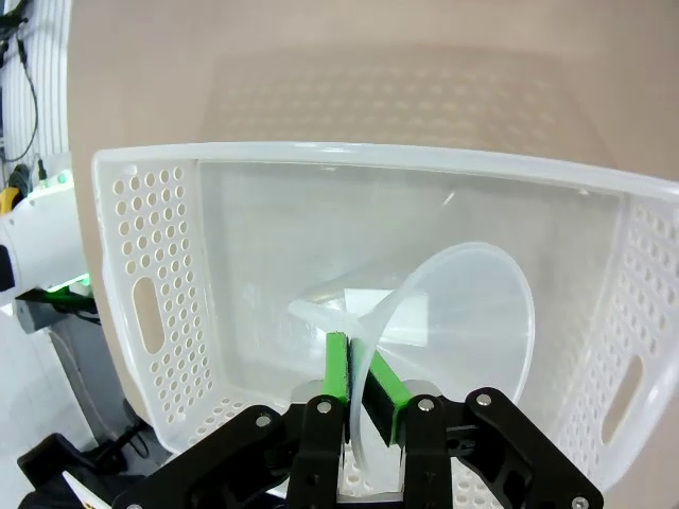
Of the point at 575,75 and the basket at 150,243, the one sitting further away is the basket at 150,243.
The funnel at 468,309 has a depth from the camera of 21.2 centimetres.
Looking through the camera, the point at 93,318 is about 58.0 centimetres away.
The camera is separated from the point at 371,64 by 18.6 centimetres.
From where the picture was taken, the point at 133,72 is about 23.5 centimetres away.
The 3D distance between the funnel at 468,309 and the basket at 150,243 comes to 19.4 centimetres.
